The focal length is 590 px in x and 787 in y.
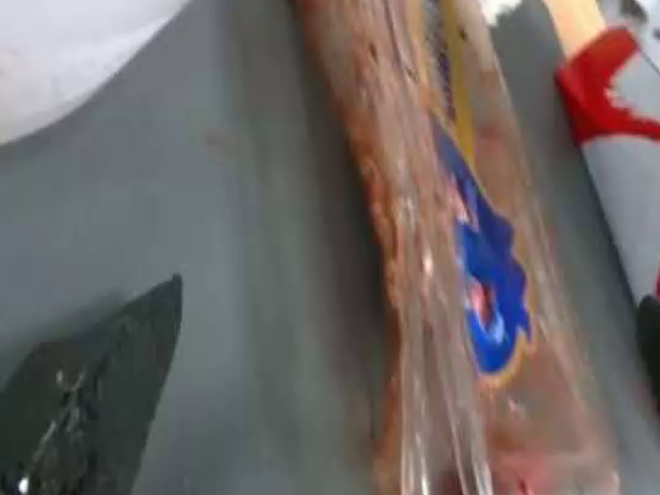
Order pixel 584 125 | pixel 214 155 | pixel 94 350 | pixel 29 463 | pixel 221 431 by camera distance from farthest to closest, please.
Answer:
1. pixel 584 125
2. pixel 214 155
3. pixel 221 431
4. pixel 94 350
5. pixel 29 463

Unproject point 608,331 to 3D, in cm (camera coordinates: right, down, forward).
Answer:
(16.6, 3.7, 33.9)

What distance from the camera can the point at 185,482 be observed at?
12.4 cm

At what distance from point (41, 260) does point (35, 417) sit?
0.141 ft

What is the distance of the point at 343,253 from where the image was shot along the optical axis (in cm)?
18.7

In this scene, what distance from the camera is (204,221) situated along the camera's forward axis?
0.15 meters

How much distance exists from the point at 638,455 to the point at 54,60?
0.32 m

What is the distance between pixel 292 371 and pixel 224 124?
56mm

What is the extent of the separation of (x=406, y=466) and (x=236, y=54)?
0.351 feet

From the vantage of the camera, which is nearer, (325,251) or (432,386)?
(432,386)

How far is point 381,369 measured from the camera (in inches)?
7.06

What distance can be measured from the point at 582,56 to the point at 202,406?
0.42m

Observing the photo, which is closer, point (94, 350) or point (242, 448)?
point (94, 350)

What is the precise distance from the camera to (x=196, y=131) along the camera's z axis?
0.16m

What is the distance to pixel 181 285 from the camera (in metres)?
0.13

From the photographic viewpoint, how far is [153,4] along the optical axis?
11.0 cm

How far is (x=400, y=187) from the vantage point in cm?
15.5

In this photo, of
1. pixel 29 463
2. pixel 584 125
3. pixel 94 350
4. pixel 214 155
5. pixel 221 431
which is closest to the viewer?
pixel 29 463

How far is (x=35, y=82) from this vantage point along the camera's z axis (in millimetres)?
105

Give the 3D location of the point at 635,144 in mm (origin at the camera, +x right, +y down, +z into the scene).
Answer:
(206, -52, 392)

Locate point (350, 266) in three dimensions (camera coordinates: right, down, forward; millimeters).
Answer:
(7, 5, 187)

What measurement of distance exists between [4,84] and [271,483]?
0.08 metres

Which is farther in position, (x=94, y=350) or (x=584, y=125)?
(x=584, y=125)
